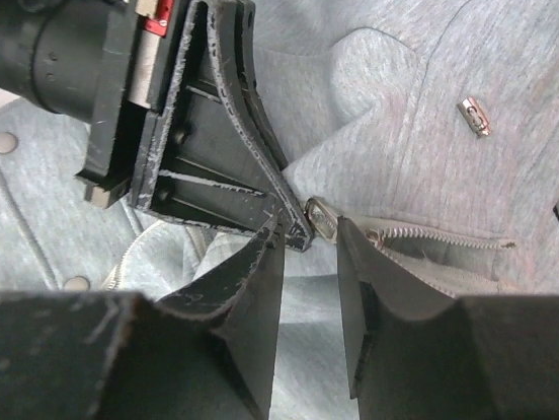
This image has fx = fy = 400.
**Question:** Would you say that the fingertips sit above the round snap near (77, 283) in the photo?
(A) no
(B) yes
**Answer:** B

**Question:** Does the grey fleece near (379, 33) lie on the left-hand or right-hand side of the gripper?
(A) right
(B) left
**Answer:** A

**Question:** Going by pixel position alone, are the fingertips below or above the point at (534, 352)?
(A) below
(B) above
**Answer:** B

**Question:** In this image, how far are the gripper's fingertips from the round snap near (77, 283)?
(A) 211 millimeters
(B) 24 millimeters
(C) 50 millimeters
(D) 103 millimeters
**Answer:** A

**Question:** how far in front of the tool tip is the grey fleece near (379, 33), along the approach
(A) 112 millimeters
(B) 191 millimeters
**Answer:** A

